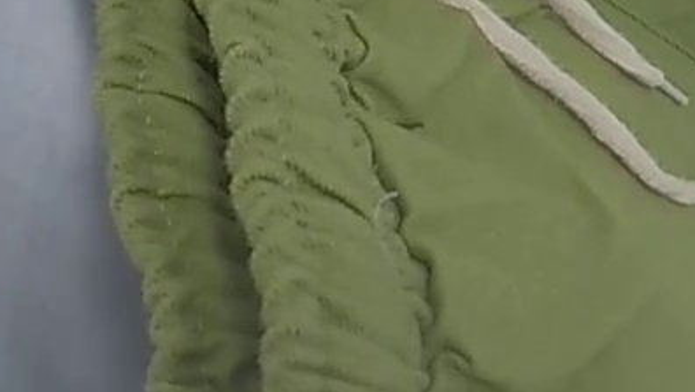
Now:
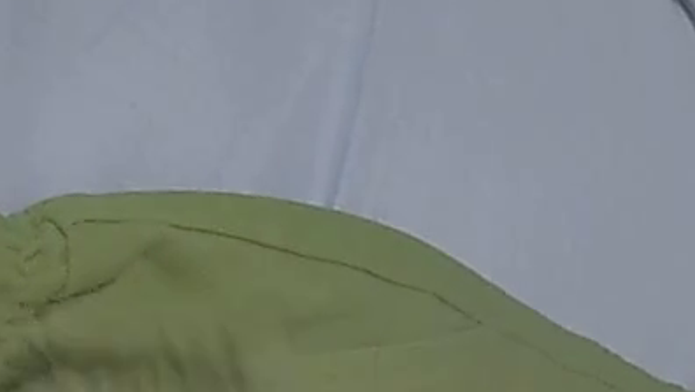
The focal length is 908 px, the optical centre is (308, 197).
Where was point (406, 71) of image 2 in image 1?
out of view
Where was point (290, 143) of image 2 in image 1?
out of view
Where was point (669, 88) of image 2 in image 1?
out of view
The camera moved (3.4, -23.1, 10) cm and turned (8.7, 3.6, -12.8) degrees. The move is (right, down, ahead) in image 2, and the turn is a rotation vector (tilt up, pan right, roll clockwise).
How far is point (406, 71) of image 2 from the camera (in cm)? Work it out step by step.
Same point in image 1: out of view, so can't triangulate
Depth ≈ 27.9 cm
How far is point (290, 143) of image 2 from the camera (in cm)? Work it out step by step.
Same point in image 1: out of view, so can't triangulate
Depth ≈ 22.5 cm
